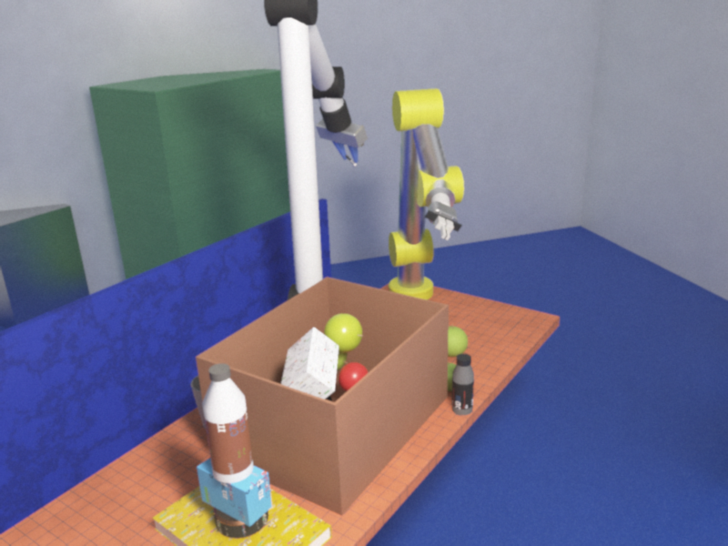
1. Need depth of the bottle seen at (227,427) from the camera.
0.96 m
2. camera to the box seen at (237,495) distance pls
1.00 m
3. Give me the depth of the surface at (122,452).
1.61 m
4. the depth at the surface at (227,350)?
1.23 m
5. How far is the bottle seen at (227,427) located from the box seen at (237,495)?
0.12 m
